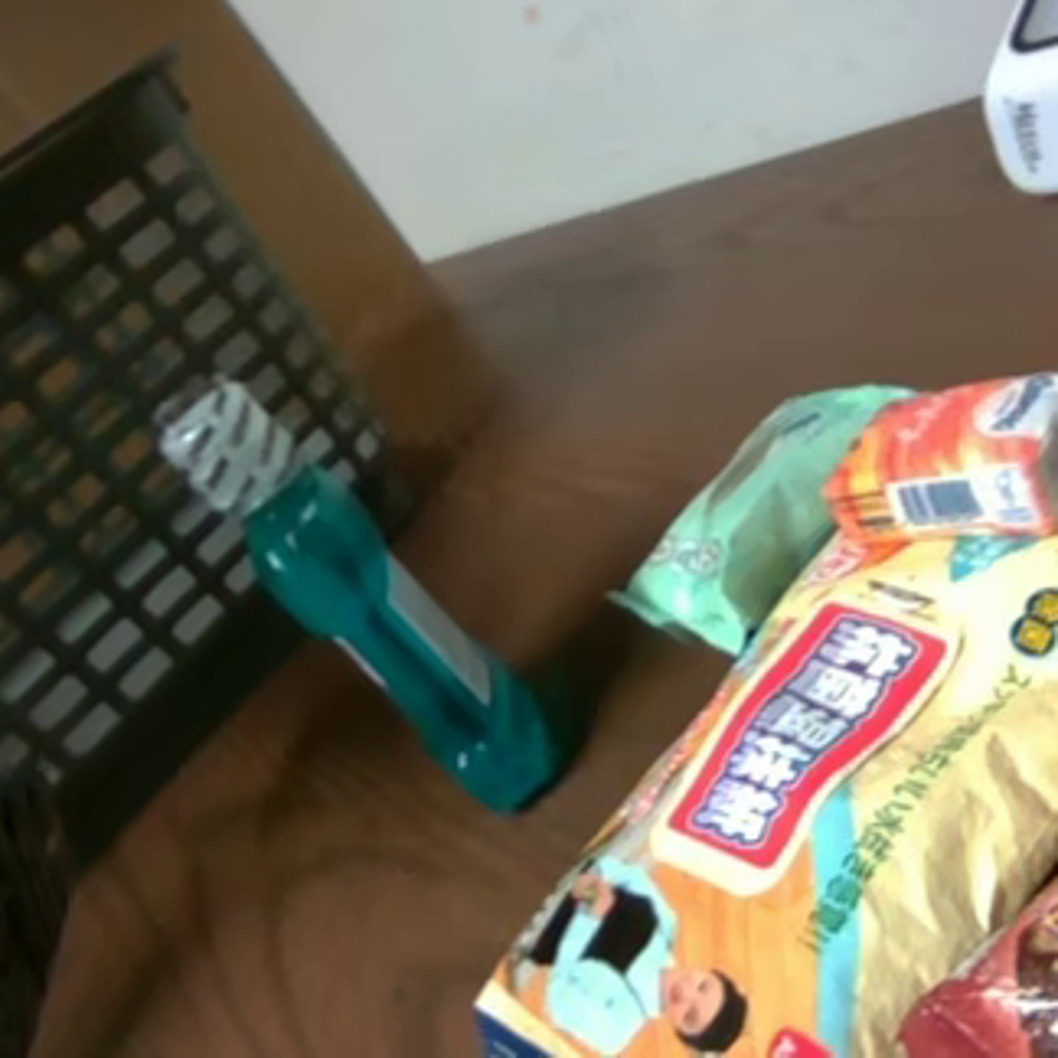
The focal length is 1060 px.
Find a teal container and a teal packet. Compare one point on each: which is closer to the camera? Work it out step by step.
Teal container: pixel (328, 569), depth ≈ 32.4 cm
Teal packet: pixel (749, 530), depth ≈ 35.8 cm
Depths: 32.4 < 35.8
Answer: teal container
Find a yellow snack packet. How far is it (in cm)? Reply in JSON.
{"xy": [837, 834], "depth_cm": 24.2}
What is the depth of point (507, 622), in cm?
47.2
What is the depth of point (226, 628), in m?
0.550
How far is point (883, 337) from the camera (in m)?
0.476
